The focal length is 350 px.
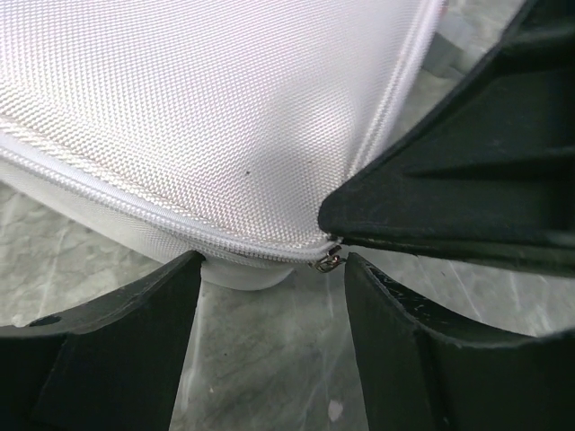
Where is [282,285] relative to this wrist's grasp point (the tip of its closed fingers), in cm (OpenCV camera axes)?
(0.4, 2.2, 6.1)

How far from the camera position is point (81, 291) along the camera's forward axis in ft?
0.601

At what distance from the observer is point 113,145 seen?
4.33 inches

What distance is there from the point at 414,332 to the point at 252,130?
0.086 m

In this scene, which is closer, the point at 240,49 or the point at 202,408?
the point at 240,49

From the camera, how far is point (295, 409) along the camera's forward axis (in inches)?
7.45

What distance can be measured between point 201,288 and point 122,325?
121 mm

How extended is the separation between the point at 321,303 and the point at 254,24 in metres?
0.151

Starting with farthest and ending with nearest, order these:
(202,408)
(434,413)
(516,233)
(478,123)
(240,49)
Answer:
(202,408), (240,49), (478,123), (516,233), (434,413)

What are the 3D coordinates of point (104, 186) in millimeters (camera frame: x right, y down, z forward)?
(-55, -10, 107)

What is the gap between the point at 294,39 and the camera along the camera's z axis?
0.473 feet

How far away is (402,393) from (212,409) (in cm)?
13.6

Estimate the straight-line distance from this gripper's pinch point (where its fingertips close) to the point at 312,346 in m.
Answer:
0.080

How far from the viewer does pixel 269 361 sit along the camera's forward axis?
19.4 centimetres

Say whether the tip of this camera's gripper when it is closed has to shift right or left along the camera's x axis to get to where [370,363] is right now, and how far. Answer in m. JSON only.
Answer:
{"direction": "right", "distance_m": 0.031}

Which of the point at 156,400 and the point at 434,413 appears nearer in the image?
the point at 434,413

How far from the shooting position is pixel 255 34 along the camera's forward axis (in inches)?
5.38

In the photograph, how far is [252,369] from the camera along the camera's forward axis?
0.626 ft

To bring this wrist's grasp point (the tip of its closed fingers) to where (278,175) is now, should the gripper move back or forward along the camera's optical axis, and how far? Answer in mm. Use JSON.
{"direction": "back", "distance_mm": 22}

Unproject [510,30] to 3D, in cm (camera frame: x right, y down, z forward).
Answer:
(6.5, -5.4, 10.0)

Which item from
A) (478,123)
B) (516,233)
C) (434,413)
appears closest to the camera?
(434,413)

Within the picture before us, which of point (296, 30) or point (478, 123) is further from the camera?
point (296, 30)

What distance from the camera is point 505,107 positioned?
10.5 cm

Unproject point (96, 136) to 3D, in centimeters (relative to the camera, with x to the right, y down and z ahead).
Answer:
(-5.9, -2.5, 10.9)

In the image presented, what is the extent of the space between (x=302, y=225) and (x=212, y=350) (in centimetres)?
10.3

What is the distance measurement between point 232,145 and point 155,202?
3.2 centimetres

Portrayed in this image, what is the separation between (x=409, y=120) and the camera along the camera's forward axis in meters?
0.277
